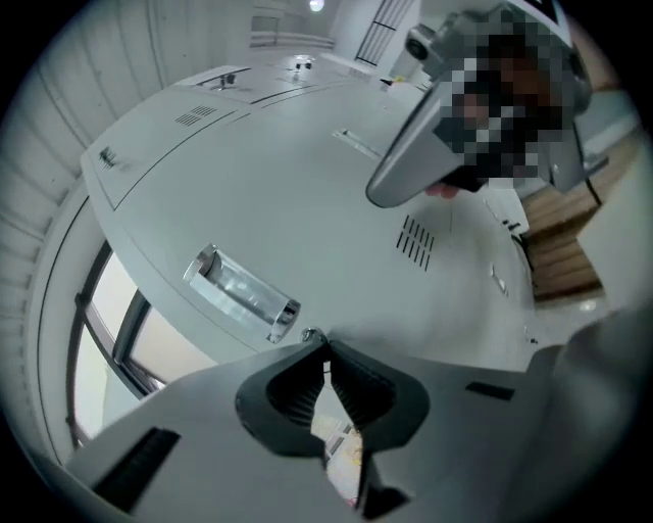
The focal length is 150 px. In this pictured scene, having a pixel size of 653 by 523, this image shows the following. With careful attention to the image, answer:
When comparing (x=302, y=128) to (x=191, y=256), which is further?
(x=302, y=128)

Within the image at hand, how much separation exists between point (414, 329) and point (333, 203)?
183mm

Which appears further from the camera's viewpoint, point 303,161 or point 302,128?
point 302,128

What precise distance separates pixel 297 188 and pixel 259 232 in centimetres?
7.1

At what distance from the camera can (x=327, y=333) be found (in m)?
0.14

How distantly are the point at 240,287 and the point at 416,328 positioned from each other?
0.658ft

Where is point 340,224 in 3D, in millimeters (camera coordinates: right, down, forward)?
(17, -45, 173)

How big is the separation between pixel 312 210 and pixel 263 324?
127 millimetres

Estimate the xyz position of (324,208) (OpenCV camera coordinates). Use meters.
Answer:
(-0.001, -0.063, 0.173)

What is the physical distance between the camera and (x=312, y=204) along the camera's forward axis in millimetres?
170

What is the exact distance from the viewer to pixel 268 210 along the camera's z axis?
0.15 metres

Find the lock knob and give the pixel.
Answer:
(309, 334)

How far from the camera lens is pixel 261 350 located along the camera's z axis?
11.6 cm

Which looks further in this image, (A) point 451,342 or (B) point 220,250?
(A) point 451,342

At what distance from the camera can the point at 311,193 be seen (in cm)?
17.4

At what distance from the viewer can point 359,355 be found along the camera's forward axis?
0.281ft

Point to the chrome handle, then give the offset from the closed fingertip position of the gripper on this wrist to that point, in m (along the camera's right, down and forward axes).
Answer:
(239, 291), offset (-0.084, -0.028, 0.015)

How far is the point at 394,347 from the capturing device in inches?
5.90

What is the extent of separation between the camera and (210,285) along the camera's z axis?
0.383ft
